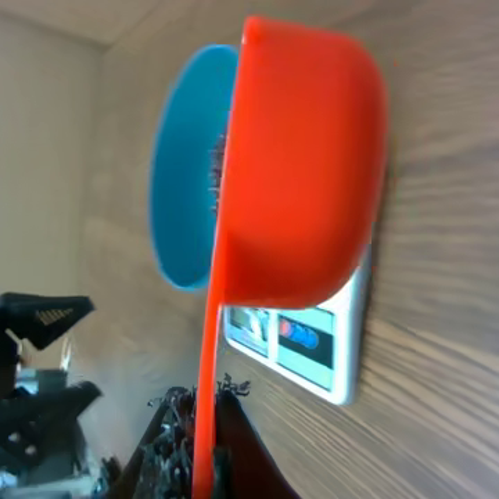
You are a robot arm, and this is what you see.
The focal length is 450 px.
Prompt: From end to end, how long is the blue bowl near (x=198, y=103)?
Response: 166 mm, roughly.

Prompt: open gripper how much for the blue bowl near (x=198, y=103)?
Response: I'd estimate 50 mm.

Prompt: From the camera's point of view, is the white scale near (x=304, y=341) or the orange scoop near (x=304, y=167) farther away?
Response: The white scale is more distant.

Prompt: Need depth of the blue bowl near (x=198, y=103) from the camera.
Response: That's 359 mm.

